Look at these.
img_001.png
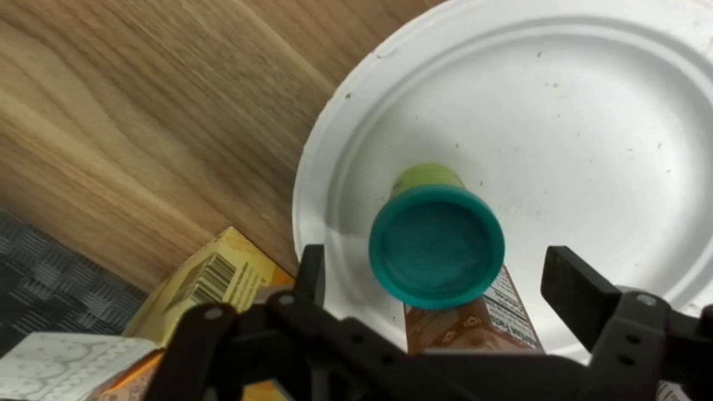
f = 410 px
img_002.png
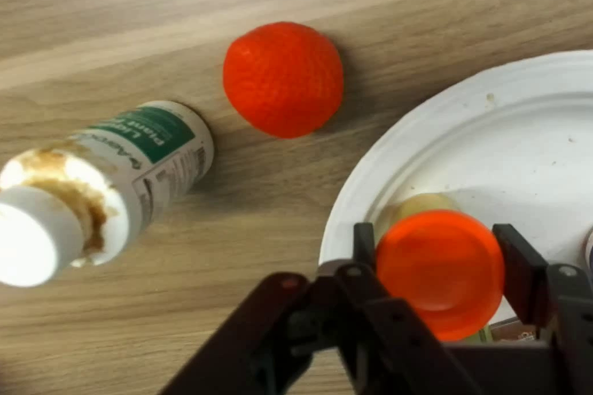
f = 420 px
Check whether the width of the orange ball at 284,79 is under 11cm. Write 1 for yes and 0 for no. 1
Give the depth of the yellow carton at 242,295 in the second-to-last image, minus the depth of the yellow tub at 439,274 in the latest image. 3.6cm
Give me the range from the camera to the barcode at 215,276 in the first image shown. approx. 18.6cm
